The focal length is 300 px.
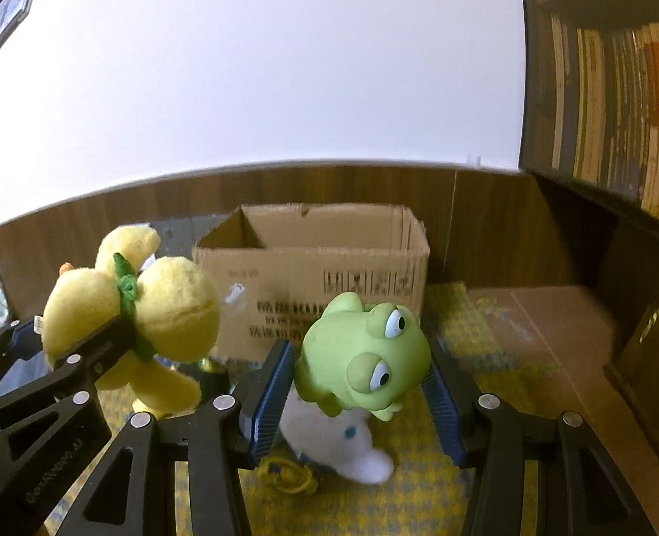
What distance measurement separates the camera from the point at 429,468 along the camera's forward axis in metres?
0.212

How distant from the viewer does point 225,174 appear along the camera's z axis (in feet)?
1.350

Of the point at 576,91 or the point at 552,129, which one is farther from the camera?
the point at 552,129

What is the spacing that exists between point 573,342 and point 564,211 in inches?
9.00

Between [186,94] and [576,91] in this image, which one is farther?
[186,94]

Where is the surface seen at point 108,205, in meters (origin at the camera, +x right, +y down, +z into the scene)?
(-0.424, -0.117, 0.441)

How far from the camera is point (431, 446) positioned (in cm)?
23.3

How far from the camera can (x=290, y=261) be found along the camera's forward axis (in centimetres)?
26.8

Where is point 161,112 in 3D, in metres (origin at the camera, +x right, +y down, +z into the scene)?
(-0.295, -0.263, 0.399)

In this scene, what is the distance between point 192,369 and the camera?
0.875ft

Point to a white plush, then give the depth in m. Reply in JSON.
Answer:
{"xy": [336, 443], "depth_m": 0.201}

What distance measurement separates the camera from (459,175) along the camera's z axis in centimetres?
39.1

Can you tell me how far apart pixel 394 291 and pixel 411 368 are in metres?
0.182

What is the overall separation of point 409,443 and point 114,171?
642 mm

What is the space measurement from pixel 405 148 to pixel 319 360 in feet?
1.306

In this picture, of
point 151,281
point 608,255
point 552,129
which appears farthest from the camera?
point 608,255

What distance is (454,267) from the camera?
46.3 cm

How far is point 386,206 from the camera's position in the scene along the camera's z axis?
0.381 metres

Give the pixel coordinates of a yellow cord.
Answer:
(288, 473)
